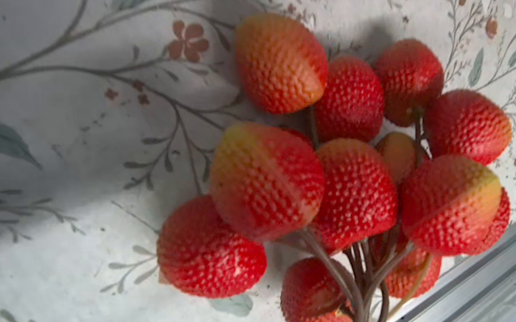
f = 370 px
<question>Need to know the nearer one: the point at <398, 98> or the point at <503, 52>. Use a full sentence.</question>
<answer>From the camera's viewpoint, the closer of the point at <398, 98> and the point at <503, 52> is the point at <398, 98>.</answer>
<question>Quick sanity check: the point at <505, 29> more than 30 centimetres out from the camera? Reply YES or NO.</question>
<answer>NO</answer>
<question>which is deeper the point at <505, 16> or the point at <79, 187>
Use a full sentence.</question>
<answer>For the point at <505, 16> versus the point at <79, 187>, the deeper object is the point at <505, 16>.</answer>
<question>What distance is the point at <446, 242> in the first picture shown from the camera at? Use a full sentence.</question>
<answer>Measured from the camera, the point at <446, 242> in the first picture shown is 12 centimetres away.</answer>
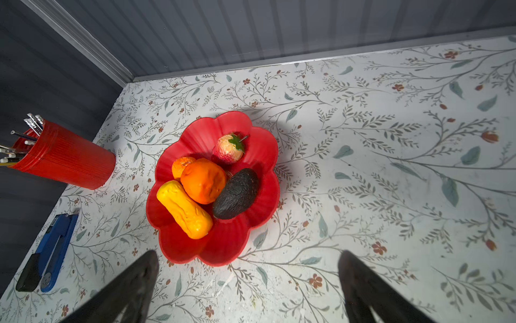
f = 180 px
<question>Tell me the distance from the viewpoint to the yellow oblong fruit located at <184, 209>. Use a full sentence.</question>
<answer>The camera depth at the yellow oblong fruit located at <184, 209> is 30 centimetres.</answer>
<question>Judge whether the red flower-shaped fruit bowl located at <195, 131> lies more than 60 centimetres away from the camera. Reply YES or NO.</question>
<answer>NO</answer>
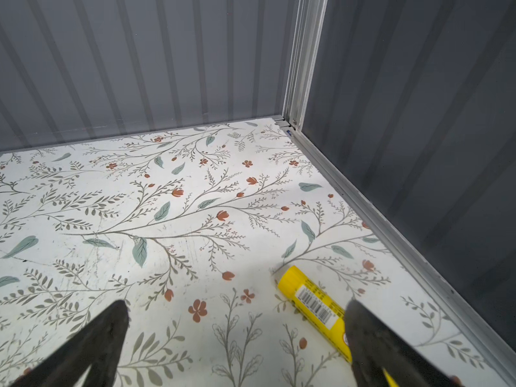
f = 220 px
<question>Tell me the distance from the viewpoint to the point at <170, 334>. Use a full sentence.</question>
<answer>The estimated depth of the point at <170, 334> from the camera is 18 centimetres.</answer>
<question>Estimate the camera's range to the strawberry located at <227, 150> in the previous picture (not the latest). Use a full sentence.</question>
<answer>The distance between the camera and the strawberry located at <227, 150> in the previous picture (not the latest) comes out to 32 centimetres.</answer>
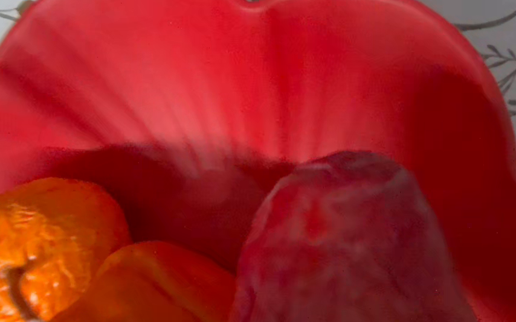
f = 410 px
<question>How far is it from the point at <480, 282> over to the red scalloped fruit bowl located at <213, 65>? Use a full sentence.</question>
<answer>A string stretched from the point at <480, 282> to the red scalloped fruit bowl located at <213, 65> would measure 10 centimetres.</answer>
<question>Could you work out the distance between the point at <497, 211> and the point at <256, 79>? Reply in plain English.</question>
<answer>Straight-line distance, the point at <497, 211> to the point at <256, 79>: 8 centimetres.</answer>
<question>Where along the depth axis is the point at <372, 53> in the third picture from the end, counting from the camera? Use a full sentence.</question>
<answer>From the look of it, the point at <372, 53> in the third picture from the end is 35 centimetres from the camera.</answer>
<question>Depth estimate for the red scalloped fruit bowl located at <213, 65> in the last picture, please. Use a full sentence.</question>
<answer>Seen from the camera, the red scalloped fruit bowl located at <213, 65> in the last picture lies at a depth of 14 centimetres.</answer>
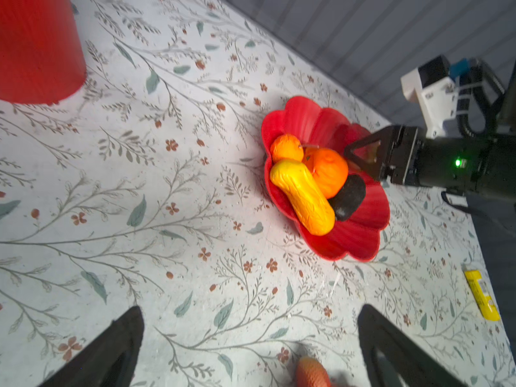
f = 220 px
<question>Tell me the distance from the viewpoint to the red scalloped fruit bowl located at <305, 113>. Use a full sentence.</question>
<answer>From the look of it, the red scalloped fruit bowl located at <305, 113> is 37 centimetres from the camera.</answer>
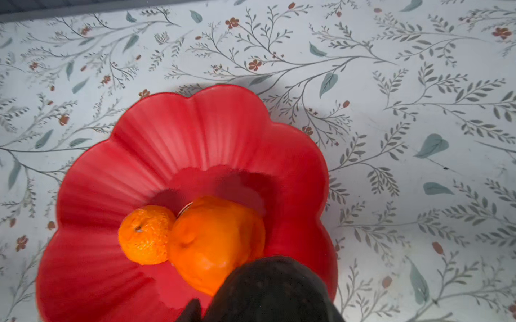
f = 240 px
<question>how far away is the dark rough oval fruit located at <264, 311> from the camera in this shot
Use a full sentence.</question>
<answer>The camera depth at the dark rough oval fruit located at <264, 311> is 7 centimetres.</answer>
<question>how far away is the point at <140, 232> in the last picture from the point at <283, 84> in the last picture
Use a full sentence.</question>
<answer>As the crow flies, the point at <283, 84> in the last picture to the point at <140, 232> in the last picture is 20 centimetres.</answer>
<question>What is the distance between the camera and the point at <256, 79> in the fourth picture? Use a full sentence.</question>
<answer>In camera coordinates, the point at <256, 79> in the fourth picture has a depth of 14 centimetres.</answer>
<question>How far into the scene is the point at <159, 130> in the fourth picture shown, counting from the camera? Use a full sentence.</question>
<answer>Relative to the camera, the point at <159, 130> in the fourth picture shown sits at a depth of 17 centimetres.</answer>
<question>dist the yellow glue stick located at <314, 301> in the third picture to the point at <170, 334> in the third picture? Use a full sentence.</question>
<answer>The Euclidean distance from the yellow glue stick located at <314, 301> in the third picture to the point at <170, 334> in the third picture measures 12 centimetres.</answer>
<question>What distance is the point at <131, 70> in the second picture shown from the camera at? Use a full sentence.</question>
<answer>The point at <131, 70> in the second picture shown has a depth from the camera of 67 centimetres.</answer>
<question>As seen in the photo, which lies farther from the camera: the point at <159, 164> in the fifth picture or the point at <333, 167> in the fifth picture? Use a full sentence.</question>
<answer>Between the point at <159, 164> in the fifth picture and the point at <333, 167> in the fifth picture, the object deeper in the scene is the point at <333, 167> in the fifth picture.</answer>
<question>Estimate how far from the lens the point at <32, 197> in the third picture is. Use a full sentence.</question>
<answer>From the lens, the point at <32, 197> in the third picture is about 26 centimetres away.</answer>
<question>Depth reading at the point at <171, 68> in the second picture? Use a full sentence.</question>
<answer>Looking through the camera, the point at <171, 68> in the second picture is about 61 centimetres away.</answer>
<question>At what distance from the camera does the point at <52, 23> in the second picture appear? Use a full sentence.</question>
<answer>The z-distance from the camera to the point at <52, 23> in the second picture is 51 centimetres.</answer>
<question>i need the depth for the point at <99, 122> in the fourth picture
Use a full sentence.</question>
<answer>Along the camera's viewing axis, the point at <99, 122> in the fourth picture is 17 centimetres out.</answer>
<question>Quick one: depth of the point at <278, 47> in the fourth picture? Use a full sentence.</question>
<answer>The point at <278, 47> in the fourth picture lies at roughly 13 centimetres from the camera.</answer>
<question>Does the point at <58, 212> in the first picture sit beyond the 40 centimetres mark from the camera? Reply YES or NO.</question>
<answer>NO</answer>
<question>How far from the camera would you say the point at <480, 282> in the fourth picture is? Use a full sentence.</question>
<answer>The camera depth at the point at <480, 282> in the fourth picture is 11 centimetres.</answer>
